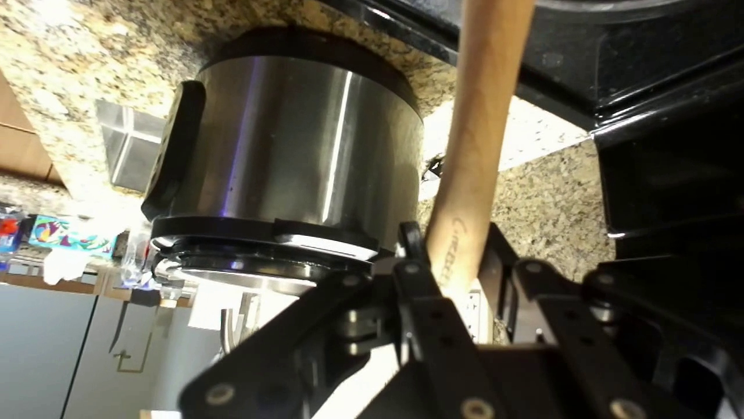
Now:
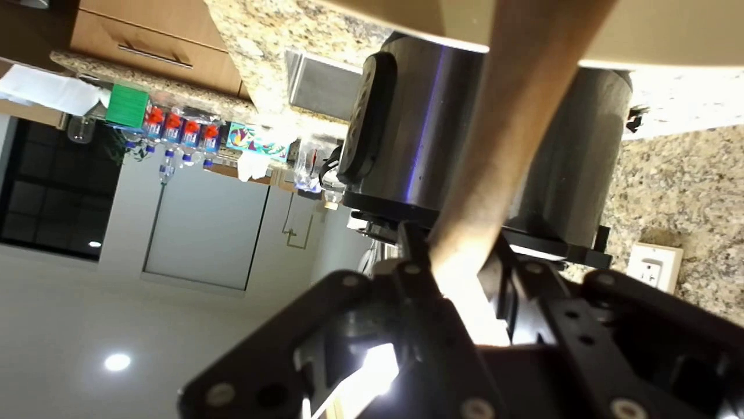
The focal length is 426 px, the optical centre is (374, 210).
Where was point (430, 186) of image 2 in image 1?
[242, 197]
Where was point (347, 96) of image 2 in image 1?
hidden
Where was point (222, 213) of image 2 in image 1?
[25, 341]
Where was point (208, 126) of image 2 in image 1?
[5, 221]
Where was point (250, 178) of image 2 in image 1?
[60, 280]
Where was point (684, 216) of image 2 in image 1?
hidden
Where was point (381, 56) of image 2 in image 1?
[188, 83]
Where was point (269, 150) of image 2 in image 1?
[89, 245]
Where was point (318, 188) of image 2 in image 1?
[152, 285]
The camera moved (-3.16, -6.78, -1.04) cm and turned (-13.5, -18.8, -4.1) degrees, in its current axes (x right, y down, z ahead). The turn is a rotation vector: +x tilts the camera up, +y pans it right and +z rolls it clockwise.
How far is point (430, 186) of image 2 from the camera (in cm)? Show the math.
Match in image 1: (242, 197)
Lens distortion: small
Corrected for the turn = (242, 197) rotated by (13.5, 18.8, 4.1) degrees = (389, 92)
Parallax in y = 92 - 186 = -94 px
Pixels from centre = 92 - 210 = -118 px
Depth = (focal length * move down - pixels from centre * move ahead) / parallax = (426 * (-6.78) - (-118) * (-1.04)) / (-94) = (-2888.28 - 122.72) / (-94) = -3011 / (-94) = 32.0 cm
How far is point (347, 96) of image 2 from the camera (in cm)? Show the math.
Match in image 1: hidden, so can't triangulate
Estimated depth ~ 112.7 cm
